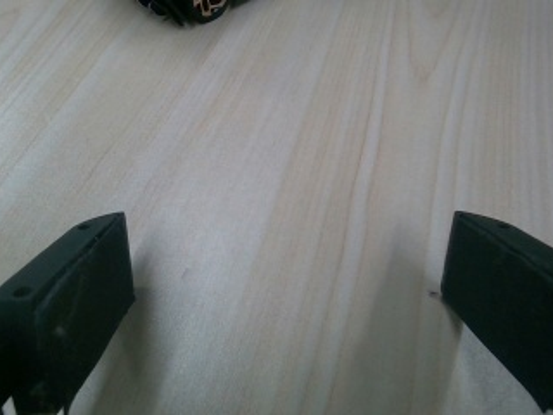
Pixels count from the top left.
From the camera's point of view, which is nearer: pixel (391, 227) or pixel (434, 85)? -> The nearer one is pixel (391, 227).
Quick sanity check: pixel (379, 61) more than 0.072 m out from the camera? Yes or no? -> yes
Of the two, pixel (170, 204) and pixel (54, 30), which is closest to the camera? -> I'd say pixel (170, 204).
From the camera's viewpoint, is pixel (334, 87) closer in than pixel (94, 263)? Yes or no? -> no
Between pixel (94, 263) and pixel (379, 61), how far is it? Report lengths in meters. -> It comes to 0.127 m.
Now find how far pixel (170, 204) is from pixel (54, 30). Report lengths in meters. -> approx 0.097 m
